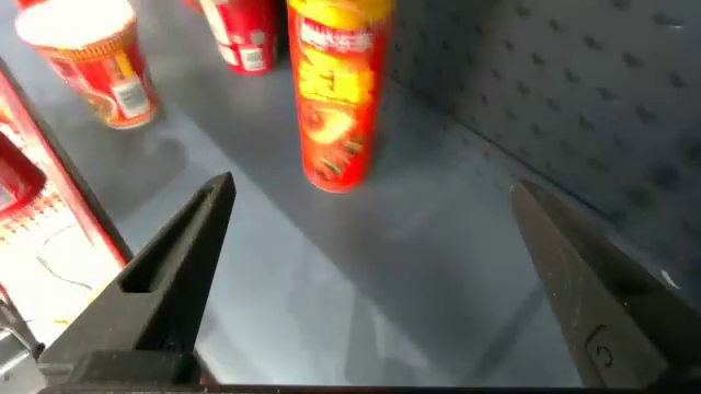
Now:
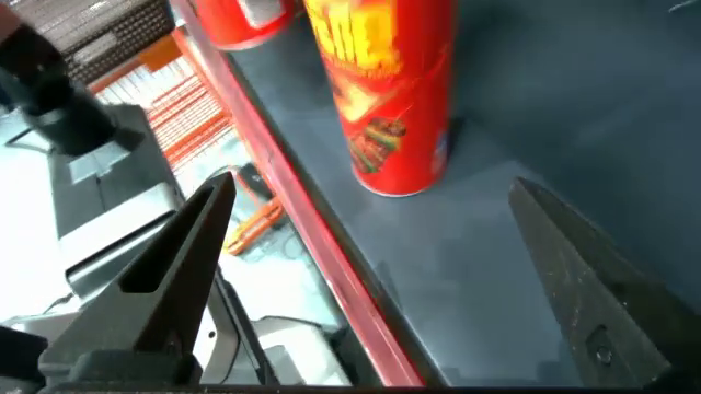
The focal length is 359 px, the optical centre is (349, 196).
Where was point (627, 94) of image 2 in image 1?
[420, 209]
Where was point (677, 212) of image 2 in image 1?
[449, 308]
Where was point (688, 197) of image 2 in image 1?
[456, 295]
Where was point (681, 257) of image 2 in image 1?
[451, 345]
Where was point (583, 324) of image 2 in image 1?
on the gripper
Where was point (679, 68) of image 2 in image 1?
[452, 188]
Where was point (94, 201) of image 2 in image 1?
out of view
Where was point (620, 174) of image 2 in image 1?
[415, 279]
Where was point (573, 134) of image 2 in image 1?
[384, 245]
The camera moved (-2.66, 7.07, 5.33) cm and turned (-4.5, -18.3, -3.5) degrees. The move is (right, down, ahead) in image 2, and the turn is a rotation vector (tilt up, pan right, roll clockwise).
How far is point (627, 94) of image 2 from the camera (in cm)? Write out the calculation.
Match in image 1: (420, 209)
Lens distortion: small
Corrected for the turn = (420, 209) rotated by (4.5, 18.3, 3.5) degrees = (552, 189)
Parallax in y = 189 - 94 = 95 px
Pixels from centre = 189 - 196 = -7 px
Depth = (focal length * move down - pixels from centre * move ahead) / parallax = (359 * 7.07 - (-7) * 5.33) / 95 = (2538.13 - (-37.31)) / 95 = 2575.44 / 95 = 27.1 cm
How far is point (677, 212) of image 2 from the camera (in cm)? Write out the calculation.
Match in image 1: (449, 308)
Lens distortion: small
Corrected for the turn = (449, 308) rotated by (4.5, 18.3, 3.5) degrees = (578, 303)
Parallax in x = 578 - 677 = -99 px
Pixels from centre = 578 - 349 = 229 px
Depth = (focal length * move right - pixels from centre * move ahead) / parallax = (359 * (-2.66) - 229 * 5.33) / (-99) = (-954.94 - 1220.57) / (-99) = -2175.51 / (-99) = 22.0 cm
